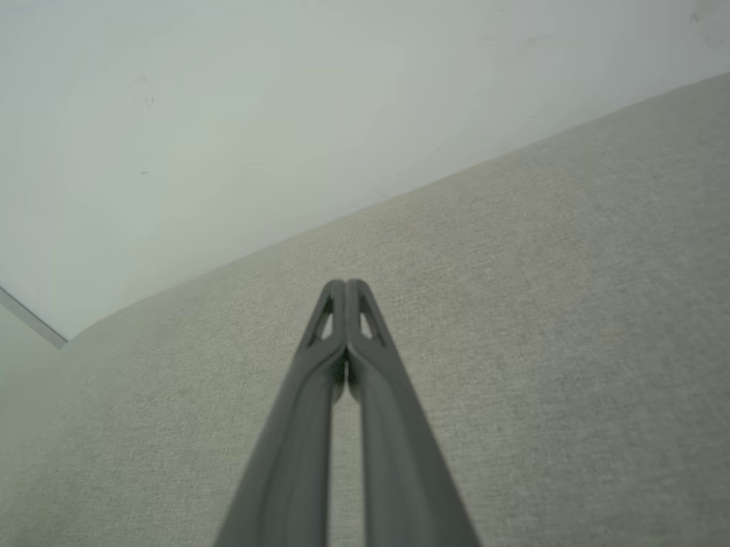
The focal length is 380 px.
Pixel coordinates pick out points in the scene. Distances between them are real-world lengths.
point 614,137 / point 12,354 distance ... 49.8 in.
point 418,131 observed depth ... 22.6 in.
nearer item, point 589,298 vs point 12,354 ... Point 589,298.
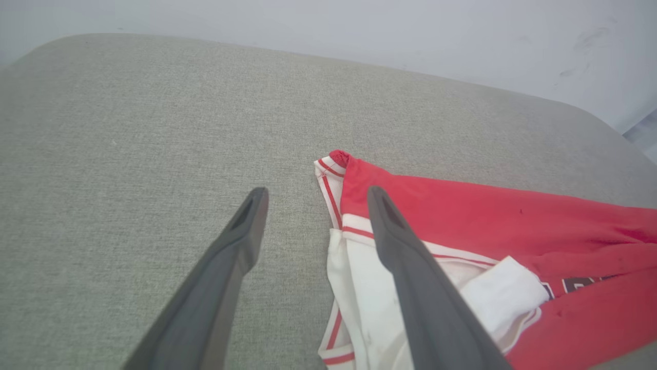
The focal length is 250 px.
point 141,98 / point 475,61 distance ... 28.0 in.
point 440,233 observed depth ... 8.5 in.
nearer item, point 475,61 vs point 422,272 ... Point 422,272.
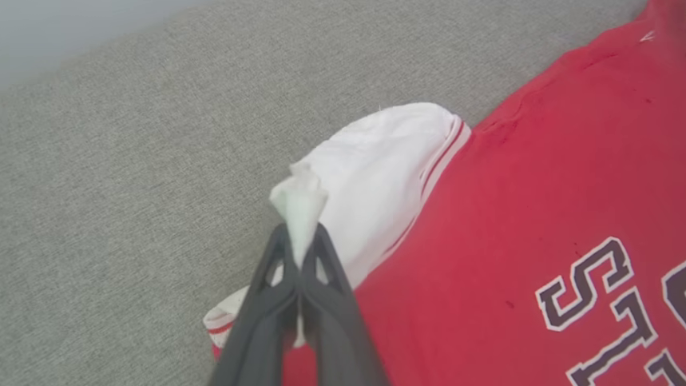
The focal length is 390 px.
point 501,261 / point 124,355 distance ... 7.7 in.
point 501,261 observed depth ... 8.5 in.
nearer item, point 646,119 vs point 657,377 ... Point 657,377.
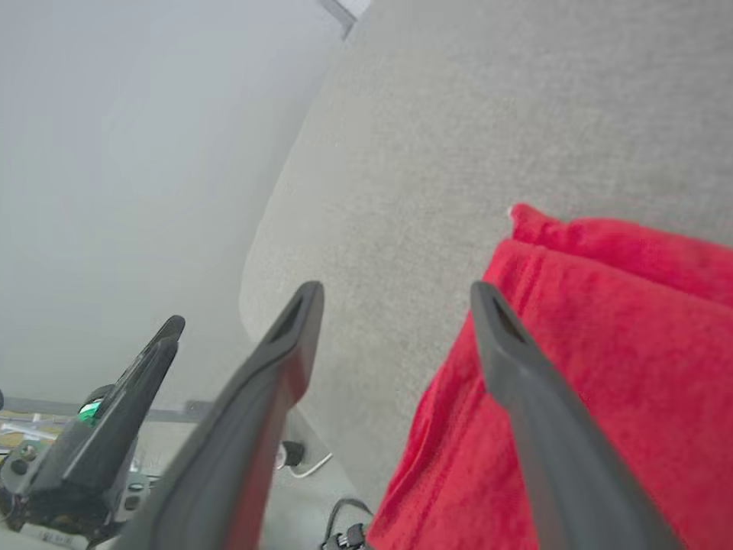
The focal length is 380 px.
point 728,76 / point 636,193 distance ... 2.2 in.
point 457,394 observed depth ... 6.8 in.
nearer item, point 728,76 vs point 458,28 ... Point 728,76.
